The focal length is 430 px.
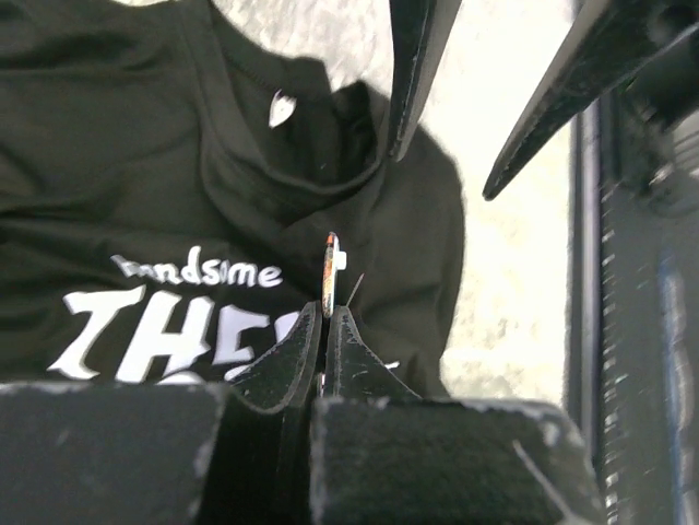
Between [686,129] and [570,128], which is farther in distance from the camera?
[686,129]

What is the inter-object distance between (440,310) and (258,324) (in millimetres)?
112

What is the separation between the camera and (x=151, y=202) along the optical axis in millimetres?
223

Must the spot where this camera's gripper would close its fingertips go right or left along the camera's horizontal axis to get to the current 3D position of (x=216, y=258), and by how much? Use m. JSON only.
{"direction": "left", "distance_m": 0.057}

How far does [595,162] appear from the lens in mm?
372

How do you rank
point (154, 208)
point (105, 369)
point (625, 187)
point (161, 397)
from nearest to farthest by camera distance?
point (161, 397) < point (105, 369) < point (154, 208) < point (625, 187)

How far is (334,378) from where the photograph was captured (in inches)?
3.30

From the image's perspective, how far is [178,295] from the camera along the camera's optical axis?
209 millimetres

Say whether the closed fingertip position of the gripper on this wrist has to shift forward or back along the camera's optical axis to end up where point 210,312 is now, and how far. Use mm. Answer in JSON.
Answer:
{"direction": "forward", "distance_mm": 60}

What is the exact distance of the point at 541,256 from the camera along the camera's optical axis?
0.317m

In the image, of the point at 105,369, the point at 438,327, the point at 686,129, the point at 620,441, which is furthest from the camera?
the point at 686,129

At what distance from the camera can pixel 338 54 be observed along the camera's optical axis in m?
0.303

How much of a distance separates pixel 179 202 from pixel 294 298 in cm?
8.2

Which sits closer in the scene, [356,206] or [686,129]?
[356,206]

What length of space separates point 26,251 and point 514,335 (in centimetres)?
28.5

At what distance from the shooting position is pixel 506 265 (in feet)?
0.996

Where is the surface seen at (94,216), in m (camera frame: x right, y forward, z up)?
(-0.126, 0.211, 0.024)

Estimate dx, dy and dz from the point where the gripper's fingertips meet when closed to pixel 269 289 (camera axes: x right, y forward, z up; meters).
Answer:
(-0.033, 0.063, 0.006)

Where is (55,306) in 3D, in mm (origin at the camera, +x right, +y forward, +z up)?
(-136, 196, -19)

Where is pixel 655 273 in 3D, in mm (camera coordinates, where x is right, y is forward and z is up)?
(256, 351, -7)

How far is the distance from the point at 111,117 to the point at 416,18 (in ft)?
0.608

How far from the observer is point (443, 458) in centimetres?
3.0

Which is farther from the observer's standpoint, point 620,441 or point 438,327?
point 620,441

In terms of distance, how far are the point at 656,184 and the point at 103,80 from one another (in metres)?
0.432

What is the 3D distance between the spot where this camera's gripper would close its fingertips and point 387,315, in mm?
86

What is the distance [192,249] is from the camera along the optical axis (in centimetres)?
20.7
